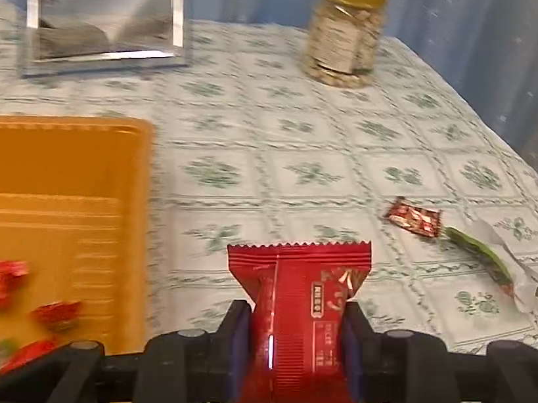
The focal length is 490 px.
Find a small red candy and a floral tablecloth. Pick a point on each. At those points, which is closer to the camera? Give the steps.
Small red candy: at (412, 216), depth: about 44.5 cm
Floral tablecloth: at (311, 146), depth: about 52.3 cm
Depths: 44.5 < 52.3
Closer: small red candy
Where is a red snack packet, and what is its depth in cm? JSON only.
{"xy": [301, 303], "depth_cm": 14.8}
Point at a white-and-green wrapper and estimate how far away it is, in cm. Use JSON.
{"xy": [501, 260], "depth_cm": 39.8}
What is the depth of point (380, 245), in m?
0.42
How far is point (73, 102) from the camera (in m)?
0.51
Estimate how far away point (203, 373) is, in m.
0.10
